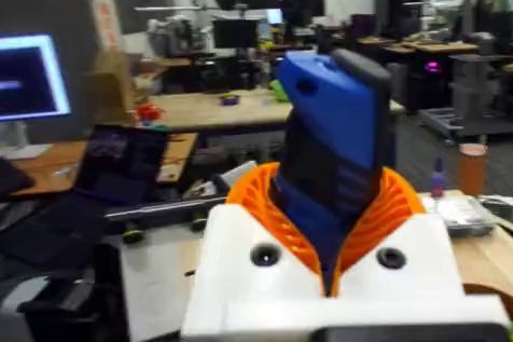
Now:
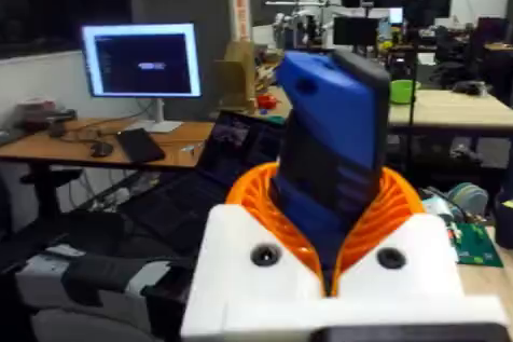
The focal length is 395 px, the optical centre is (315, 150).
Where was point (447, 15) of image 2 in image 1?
[323, 14]
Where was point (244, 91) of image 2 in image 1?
[120, 103]
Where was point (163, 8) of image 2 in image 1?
[10, 19]
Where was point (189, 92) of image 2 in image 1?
[54, 110]
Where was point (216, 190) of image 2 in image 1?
[100, 208]
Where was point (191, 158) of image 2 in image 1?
[66, 180]
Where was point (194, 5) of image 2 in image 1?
[49, 15]
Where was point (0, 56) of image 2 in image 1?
out of view
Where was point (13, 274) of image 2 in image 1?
out of view
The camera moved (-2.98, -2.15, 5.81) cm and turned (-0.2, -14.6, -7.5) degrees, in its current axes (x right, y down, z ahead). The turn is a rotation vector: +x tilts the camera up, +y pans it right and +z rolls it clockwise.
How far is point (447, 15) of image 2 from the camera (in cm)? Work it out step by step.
Same point in image 1: (323, 14)
Lens distortion: small
With the camera's turn undone = (323, 14) rotated by (0.2, 14.6, 7.5) degrees = (445, 15)
Parallax in x = 445 - 447 = -2 px, too small to triangulate
Estimated depth ~ 628.8 cm
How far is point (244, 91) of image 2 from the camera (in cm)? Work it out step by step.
Same point in image 1: (120, 103)
Lens distortion: small
With the camera's turn undone = (120, 103) rotated by (0.2, 14.6, 7.5) degrees = (240, 89)
Parallax in x = 240 - 244 = -4 px, too small to triangulate
Estimated depth ~ 236.9 cm
